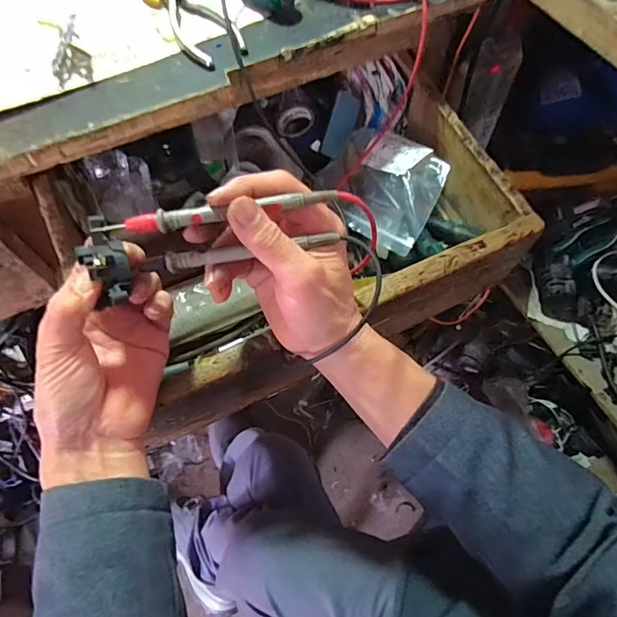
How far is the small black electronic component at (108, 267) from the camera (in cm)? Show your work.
Endpoints: (87, 218), (126, 302)
True size ≈ 5.7 cm
Apparent size = √((126 − 87)² + (302 − 218)²) = 93 px
Focal length ≈ 470 px
Depth = focal length × true size / apparent size = 470 × 5.7 / 93 = 28.8 cm
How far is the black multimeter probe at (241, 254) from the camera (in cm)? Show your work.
Endpoints: (141, 266), (339, 242)
True size ≈ 12.8 cm
Apparent size = √((339 − 141)² + (266 − 242)²) = 199 px
Depth = focal length × true size / apparent size = 470 × 12.8 / 199 = 30.2 cm
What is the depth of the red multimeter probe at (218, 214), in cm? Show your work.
Endpoints: (90, 231), (337, 198)
True size ≈ 15.2 cm
Apparent size = √((337 − 90)² + (231 − 198)²) = 249 px
Depth = focal length × true size / apparent size = 470 × 15.2 / 249 = 28.7 cm
